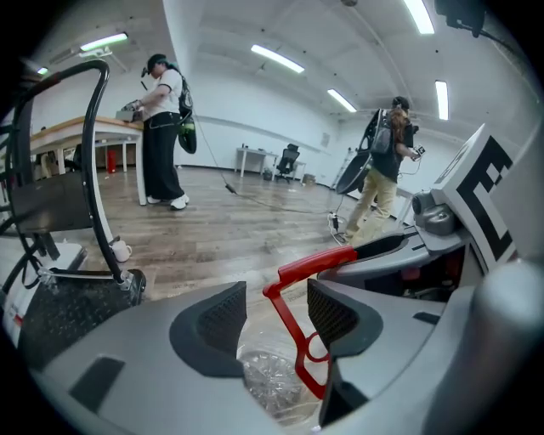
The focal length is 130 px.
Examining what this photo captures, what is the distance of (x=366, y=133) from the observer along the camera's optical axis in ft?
3.175

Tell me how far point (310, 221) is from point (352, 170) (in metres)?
0.733

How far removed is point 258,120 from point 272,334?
14.779 ft

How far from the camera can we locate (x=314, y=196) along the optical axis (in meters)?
2.942

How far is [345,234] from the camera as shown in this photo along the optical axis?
1.287 meters

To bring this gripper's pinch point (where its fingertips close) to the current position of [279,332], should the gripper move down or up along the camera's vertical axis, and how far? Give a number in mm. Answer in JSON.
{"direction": "down", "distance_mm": 409}

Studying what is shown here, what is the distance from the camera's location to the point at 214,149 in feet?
10.812

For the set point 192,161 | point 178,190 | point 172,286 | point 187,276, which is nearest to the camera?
point 172,286

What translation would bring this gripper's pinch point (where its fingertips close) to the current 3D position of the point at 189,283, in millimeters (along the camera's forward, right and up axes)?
(393, -422, -263)

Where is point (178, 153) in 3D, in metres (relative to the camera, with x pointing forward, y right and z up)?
(2.765, -2.615, 1.717)

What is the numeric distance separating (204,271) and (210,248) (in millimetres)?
187

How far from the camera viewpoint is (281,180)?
159.60 inches

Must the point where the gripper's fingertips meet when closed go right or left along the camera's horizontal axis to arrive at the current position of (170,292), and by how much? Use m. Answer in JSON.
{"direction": "left", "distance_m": 0.478}

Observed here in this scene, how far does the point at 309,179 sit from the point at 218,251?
4.765m

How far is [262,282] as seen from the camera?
0.626 meters

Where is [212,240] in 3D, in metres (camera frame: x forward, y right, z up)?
(0.828, -0.436, -0.159)

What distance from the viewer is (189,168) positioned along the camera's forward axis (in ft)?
10.042

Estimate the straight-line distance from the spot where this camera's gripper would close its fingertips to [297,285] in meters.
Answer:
0.640

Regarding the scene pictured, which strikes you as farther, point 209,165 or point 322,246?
point 209,165

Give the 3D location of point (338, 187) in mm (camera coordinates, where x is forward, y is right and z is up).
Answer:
(1136, 593, 282)

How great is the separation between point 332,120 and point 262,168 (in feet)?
11.729

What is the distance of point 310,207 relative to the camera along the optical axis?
2.054 m

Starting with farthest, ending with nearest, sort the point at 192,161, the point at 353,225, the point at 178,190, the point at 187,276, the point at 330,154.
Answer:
the point at 330,154 → the point at 192,161 → the point at 353,225 → the point at 178,190 → the point at 187,276

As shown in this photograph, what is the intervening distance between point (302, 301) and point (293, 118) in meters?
4.895

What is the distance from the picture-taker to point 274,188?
2.777m

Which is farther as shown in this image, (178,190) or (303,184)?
(303,184)

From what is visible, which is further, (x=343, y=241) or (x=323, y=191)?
(x=323, y=191)
